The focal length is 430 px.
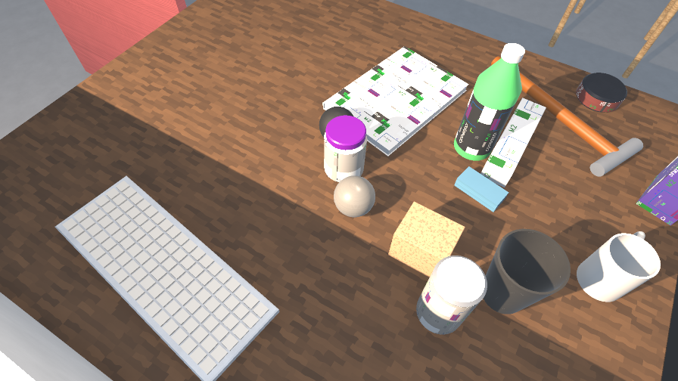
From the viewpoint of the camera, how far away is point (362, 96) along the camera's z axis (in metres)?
0.837

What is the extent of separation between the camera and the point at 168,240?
651 mm

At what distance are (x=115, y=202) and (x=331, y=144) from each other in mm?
361

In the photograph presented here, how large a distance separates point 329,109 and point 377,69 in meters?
0.195

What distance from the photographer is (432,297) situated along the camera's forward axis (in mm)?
528

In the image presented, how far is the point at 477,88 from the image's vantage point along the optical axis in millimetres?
672

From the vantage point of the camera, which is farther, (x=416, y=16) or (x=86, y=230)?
(x=416, y=16)

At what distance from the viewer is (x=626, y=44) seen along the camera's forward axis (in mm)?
2244

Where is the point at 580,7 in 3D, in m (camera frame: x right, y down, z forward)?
(1.336, -1.010, 2.361)

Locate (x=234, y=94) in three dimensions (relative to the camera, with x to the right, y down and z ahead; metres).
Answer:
(-0.210, -0.193, 0.857)

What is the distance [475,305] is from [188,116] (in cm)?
61.5

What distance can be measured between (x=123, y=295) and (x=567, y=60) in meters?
2.275

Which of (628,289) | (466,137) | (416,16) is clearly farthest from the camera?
(416,16)

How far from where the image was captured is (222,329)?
1.895ft

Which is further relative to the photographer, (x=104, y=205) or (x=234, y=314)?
(x=104, y=205)

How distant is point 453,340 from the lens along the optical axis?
1.945 feet

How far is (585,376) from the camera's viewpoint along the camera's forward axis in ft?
1.872

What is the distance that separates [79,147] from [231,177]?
0.289 metres

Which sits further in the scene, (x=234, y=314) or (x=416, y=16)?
(x=416, y=16)

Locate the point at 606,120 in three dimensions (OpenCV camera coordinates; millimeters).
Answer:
(525, -137, 839)

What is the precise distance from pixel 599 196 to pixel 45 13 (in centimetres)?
271.0

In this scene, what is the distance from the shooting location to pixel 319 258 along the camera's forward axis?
658 mm

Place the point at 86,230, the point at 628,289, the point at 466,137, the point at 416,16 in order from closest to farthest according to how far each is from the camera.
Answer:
the point at 628,289 → the point at 86,230 → the point at 466,137 → the point at 416,16
